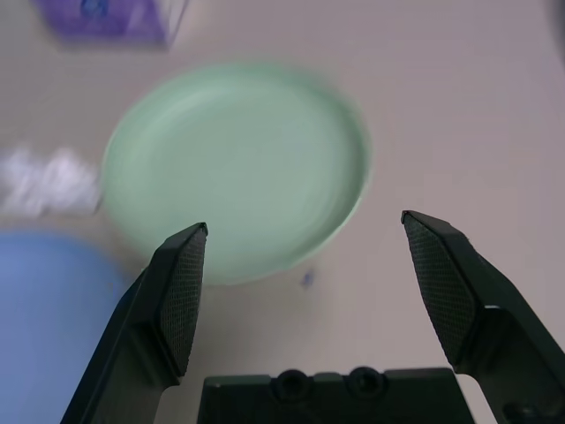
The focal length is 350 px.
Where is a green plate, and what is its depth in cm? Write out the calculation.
Location: (238, 168)
Edge pixels: (136, 247), (332, 93)
Size in pixels = sqrt((332 - 136)^2 + (247 - 93)^2) = 249 px
Actual size ≈ 18.7 cm
Distance from the camera = focal length * actual size / size in pixels = 350 * 18.7 / 249 = 26.3 cm
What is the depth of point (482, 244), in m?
0.233
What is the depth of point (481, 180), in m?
0.259
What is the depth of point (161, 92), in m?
0.278
